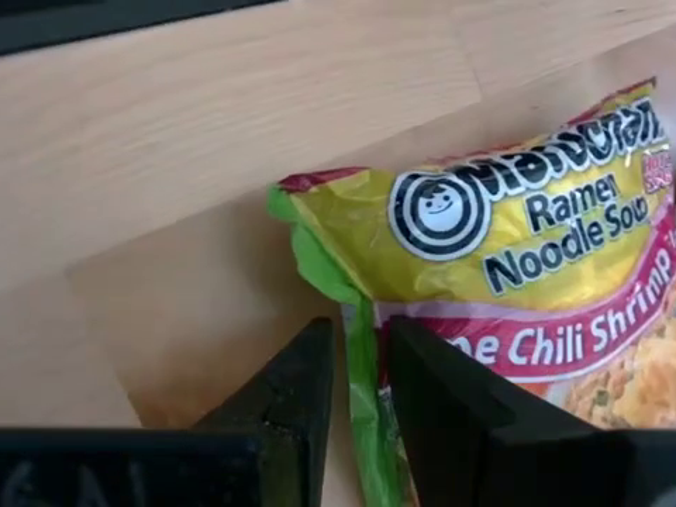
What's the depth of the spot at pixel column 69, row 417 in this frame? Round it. 0.09 m
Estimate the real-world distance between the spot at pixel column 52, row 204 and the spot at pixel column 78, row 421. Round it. 0.04 m
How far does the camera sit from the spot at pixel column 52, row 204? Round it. 0.09 m
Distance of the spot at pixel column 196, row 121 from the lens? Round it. 0.11 m
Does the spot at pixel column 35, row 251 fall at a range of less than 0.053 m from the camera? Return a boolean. False
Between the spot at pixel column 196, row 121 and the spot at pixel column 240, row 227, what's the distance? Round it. 0.03 m
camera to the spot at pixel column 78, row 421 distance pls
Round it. 0.09 m
